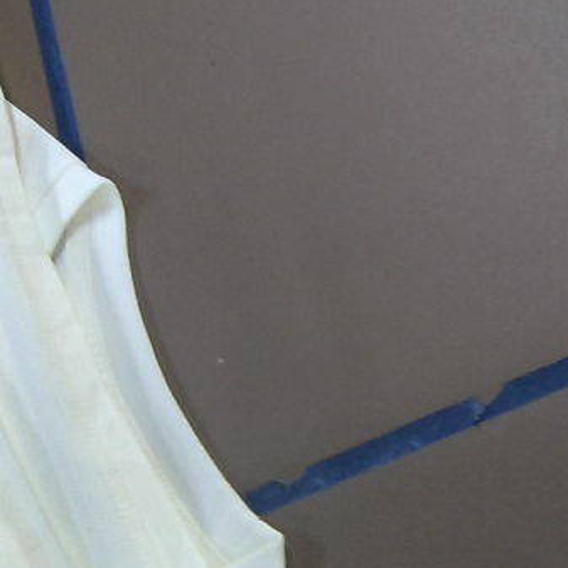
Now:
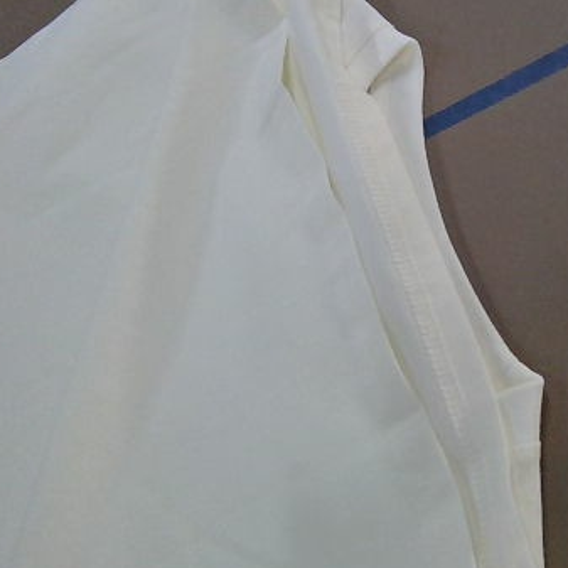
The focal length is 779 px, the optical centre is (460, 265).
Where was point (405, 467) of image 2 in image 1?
out of view
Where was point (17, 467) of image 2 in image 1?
out of view
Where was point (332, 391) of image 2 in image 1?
out of view
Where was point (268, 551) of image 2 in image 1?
out of view
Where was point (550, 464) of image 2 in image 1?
out of view
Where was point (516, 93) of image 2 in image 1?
out of view
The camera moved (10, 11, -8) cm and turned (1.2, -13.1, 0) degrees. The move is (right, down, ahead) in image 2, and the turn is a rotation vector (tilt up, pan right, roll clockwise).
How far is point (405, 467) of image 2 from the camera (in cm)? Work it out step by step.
In image 1: out of view, so can't triangulate
Depth ≈ 29.3 cm
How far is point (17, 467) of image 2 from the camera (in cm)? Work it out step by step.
In image 1: out of view, so can't triangulate
Depth ≈ 38.1 cm
